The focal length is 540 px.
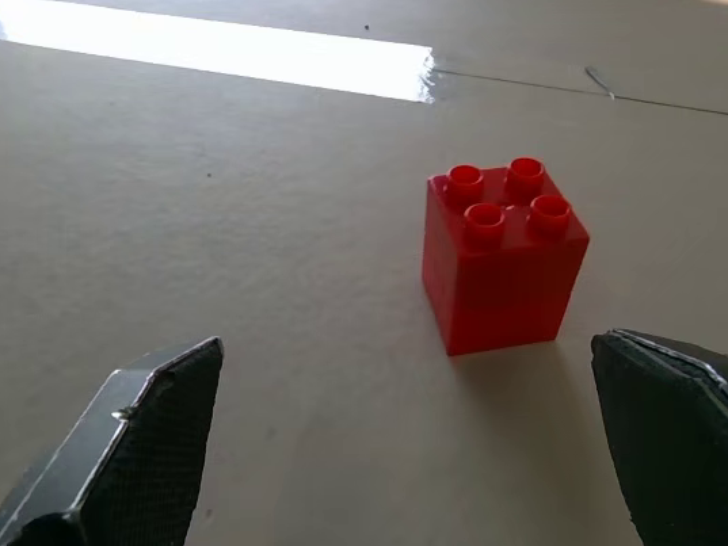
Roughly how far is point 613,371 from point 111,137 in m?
0.215

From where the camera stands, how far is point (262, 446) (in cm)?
12.2

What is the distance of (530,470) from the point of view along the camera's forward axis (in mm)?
117

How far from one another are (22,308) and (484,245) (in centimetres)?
13.5

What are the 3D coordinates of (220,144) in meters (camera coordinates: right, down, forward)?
(-0.059, -0.053, 0.221)

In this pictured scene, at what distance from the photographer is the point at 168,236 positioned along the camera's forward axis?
179 mm

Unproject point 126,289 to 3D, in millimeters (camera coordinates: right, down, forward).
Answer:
(-73, 5, 162)

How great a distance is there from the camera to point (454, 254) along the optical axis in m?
0.126

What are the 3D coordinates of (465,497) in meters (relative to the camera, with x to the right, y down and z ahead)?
(0.022, 0.049, 0.113)

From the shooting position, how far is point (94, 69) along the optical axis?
27.4 cm

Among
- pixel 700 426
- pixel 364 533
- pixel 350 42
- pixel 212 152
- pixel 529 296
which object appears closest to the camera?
pixel 700 426

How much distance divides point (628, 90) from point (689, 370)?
209 mm

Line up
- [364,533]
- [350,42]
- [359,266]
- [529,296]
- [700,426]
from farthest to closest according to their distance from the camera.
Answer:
1. [350,42]
2. [359,266]
3. [529,296]
4. [364,533]
5. [700,426]

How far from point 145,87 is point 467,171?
189 millimetres

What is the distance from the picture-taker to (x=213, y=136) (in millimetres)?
225

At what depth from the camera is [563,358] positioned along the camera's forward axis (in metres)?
0.141

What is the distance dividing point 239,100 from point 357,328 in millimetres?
146

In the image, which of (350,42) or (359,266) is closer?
(359,266)

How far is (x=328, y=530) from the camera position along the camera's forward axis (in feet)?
0.355

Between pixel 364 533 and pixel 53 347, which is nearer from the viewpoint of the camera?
pixel 364 533

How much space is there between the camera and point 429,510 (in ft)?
0.365

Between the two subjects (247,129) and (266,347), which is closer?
(266,347)

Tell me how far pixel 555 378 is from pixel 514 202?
46mm
